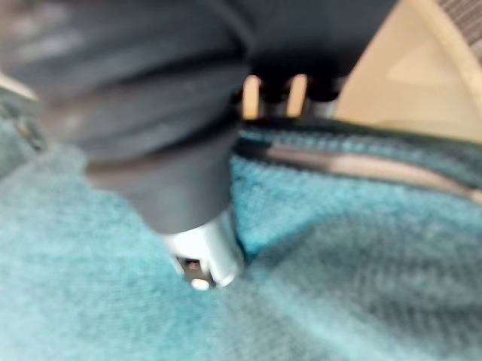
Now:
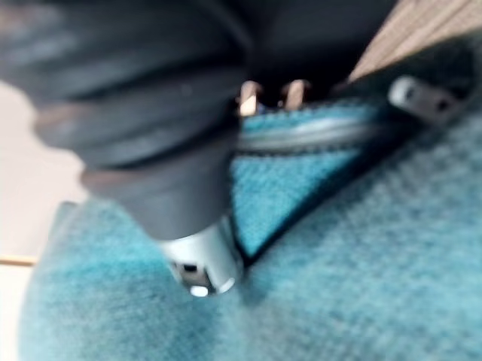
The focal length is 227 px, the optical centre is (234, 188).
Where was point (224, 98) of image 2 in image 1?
on the gripper
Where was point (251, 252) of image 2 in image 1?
on the gripper
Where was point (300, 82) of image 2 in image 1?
on the gripper
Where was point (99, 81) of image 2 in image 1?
moved
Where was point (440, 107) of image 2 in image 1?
out of view
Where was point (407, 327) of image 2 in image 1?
out of view
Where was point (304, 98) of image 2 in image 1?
on the gripper
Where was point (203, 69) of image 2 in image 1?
on the gripper
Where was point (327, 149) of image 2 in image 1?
moved
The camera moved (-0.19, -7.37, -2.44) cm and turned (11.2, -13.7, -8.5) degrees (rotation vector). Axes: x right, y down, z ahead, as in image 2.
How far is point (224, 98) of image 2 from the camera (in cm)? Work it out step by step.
In image 1: it moves with the camera, so can't triangulate
Depth ≈ 4.8 cm
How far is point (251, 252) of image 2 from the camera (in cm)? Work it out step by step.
In image 1: it moves with the camera, so can't triangulate
Depth ≈ 6.7 cm
